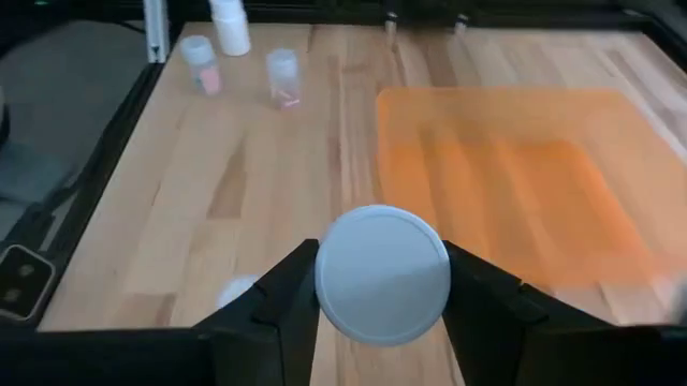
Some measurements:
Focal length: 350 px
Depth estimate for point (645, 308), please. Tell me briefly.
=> 278 millimeters, roughly.
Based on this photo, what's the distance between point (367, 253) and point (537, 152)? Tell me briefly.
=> Roughly 357 millimeters.
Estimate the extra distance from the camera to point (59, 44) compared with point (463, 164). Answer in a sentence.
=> I'd say 106 millimeters.
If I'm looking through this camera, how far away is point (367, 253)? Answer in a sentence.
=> I'd say 88 millimeters.
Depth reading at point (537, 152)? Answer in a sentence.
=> Point (537, 152) sits about 377 millimeters away.
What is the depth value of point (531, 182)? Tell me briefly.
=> 350 millimeters or so.
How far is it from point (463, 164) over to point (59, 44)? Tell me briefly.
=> Roughly 555 millimeters.
